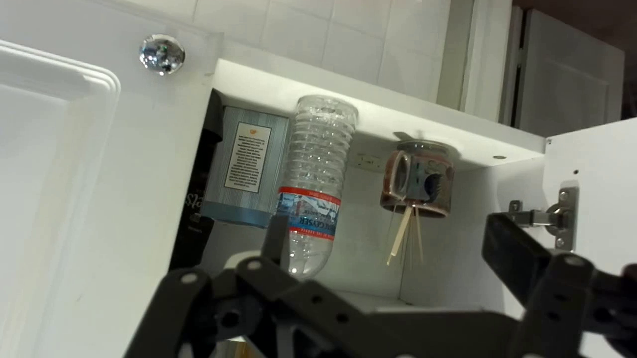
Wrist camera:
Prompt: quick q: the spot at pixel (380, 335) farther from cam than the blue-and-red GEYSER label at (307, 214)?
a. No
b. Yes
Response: a

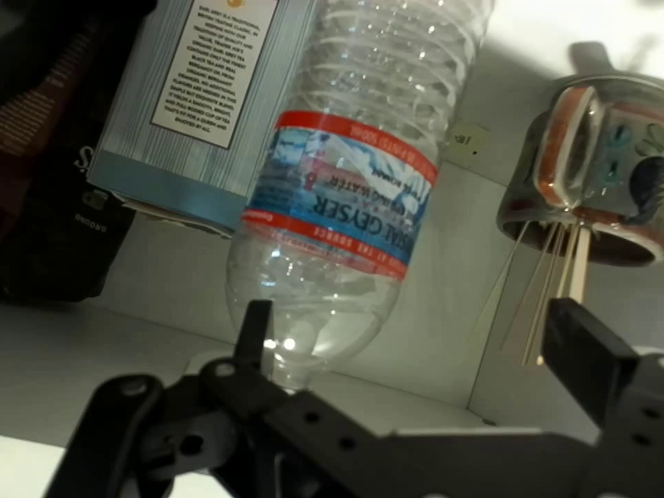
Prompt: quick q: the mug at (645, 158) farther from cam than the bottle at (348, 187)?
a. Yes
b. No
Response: a

